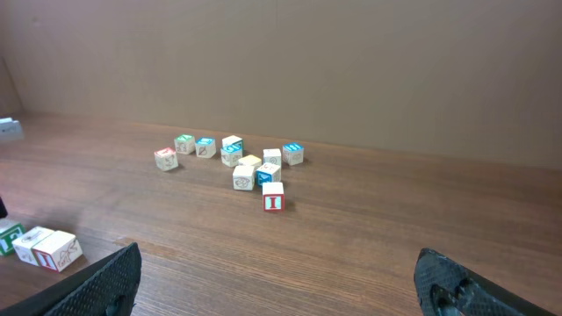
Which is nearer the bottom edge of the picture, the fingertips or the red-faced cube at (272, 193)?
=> the fingertips
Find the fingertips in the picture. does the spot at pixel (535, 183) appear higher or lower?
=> higher
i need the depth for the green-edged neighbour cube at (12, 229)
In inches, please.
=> 13.4
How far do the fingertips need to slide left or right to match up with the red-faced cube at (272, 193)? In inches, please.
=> left: 0.4
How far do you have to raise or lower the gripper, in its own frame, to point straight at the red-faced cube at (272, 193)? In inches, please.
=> down: 5.6
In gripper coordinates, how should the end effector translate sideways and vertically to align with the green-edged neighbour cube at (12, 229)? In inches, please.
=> left: 12.7; down: 5.9
